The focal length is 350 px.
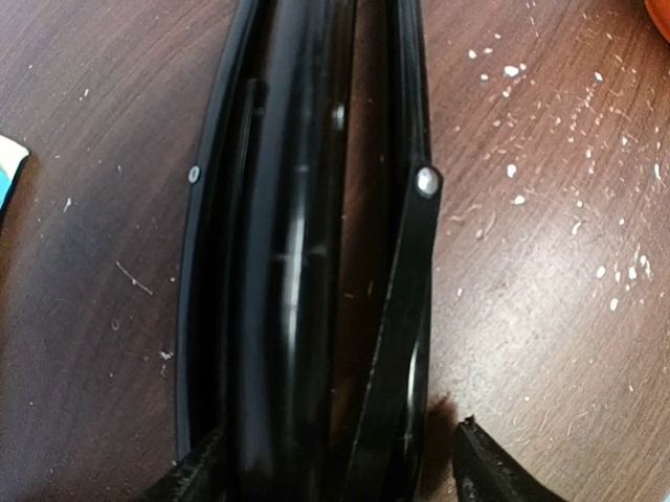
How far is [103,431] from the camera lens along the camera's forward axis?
0.323ft

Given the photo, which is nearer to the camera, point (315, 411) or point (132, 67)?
point (315, 411)

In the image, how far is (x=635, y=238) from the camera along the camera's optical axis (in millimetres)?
101

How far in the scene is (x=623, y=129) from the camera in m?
0.103

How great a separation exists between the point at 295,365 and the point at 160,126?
0.093 m

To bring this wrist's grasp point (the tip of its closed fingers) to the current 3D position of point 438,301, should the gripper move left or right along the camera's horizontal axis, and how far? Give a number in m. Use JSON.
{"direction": "right", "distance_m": 0.026}

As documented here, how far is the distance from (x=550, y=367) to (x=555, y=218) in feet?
0.162

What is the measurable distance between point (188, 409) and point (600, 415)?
5.49 inches

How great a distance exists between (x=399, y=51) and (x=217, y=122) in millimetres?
62

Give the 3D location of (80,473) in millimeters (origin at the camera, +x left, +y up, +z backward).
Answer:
(108, -86, -97)

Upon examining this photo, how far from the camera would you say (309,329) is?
7.5 centimetres

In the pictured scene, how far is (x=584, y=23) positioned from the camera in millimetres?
107

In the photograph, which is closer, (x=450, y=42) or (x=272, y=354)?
(x=272, y=354)

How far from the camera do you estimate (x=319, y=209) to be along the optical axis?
0.078 metres

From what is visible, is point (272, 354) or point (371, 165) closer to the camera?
point (272, 354)

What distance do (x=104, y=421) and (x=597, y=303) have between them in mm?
180

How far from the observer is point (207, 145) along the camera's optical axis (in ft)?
0.311

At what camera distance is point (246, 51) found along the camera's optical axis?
97 mm

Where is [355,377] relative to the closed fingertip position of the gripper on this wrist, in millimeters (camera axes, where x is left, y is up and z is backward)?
(-2, 18, -6)

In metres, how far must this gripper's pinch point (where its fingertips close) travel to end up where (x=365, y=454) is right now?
0.015

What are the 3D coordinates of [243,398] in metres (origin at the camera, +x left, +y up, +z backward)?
(0.023, -0.031, -0.074)

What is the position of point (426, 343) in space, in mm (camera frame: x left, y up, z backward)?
(-22, -23, -93)

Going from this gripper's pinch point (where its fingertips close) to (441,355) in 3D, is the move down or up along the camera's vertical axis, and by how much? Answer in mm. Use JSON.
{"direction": "up", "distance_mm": 24}

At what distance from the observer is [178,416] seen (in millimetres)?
91
